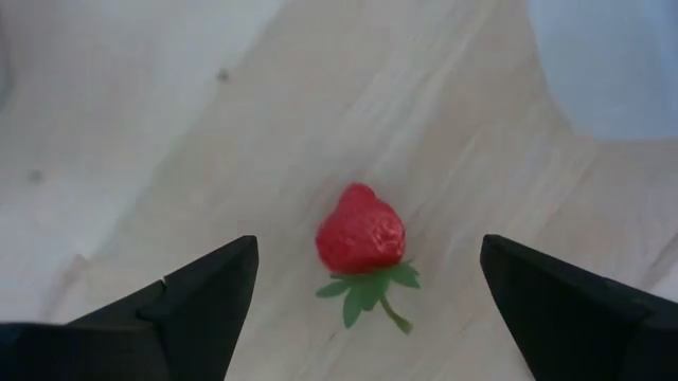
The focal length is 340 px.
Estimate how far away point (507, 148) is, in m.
0.140
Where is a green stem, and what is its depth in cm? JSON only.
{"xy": [400, 322], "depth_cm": 14.1}
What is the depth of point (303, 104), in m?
0.138
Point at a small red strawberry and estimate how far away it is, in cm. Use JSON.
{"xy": [361, 232], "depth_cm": 11.6}
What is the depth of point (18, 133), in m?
0.136
